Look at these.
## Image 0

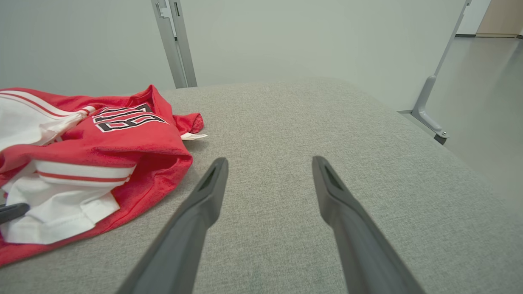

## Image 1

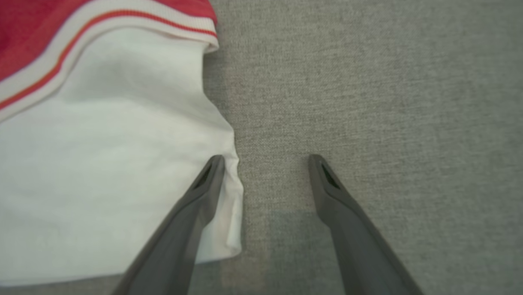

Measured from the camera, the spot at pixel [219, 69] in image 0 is 72 cm away.
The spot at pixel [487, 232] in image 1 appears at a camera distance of 8 cm.
